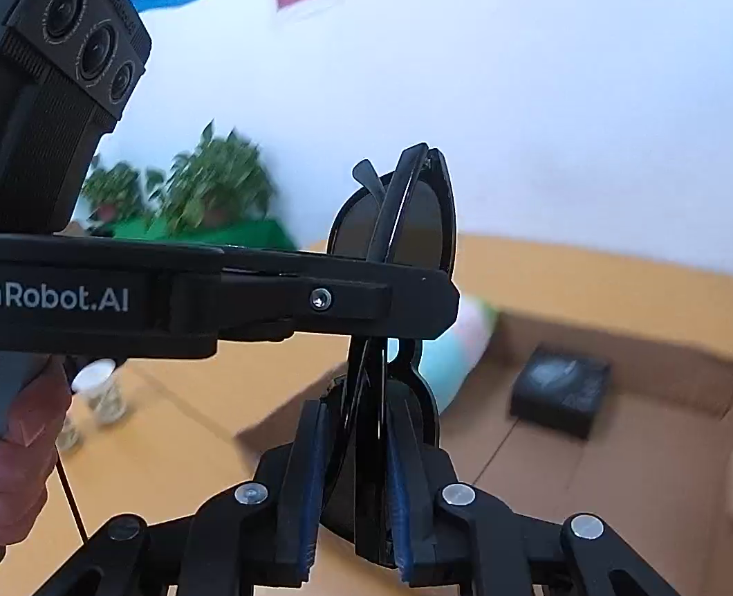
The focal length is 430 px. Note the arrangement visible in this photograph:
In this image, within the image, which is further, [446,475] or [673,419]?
[673,419]

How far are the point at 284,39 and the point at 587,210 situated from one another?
962 mm

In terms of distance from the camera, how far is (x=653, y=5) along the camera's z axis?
53.9cm

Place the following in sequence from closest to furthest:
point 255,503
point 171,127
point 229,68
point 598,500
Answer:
point 255,503
point 598,500
point 229,68
point 171,127

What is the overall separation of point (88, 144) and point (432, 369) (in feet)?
1.219

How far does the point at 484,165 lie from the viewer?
3.072 ft

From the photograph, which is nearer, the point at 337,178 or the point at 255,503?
the point at 255,503

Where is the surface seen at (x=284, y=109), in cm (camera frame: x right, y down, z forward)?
(-24.9, -57.9, 120.0)

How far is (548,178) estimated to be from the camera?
2.808ft

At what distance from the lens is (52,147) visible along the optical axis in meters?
0.082

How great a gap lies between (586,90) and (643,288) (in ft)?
1.364

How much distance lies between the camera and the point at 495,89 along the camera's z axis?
0.833m

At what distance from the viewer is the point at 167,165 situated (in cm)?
171.5

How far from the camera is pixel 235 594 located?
0.052 metres

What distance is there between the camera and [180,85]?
143.6 centimetres

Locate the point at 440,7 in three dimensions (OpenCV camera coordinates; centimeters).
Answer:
(17.4, -66.6, 80.3)

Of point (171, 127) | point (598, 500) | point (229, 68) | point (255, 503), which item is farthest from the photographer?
point (171, 127)

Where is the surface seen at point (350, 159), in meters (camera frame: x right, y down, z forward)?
(-0.044, -0.387, 1.148)

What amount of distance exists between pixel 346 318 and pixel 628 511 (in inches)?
14.92

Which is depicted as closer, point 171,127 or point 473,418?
point 473,418

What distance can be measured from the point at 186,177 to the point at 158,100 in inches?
25.77

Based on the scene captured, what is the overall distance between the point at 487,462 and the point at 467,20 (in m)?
0.886

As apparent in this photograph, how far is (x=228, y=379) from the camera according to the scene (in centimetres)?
59.5
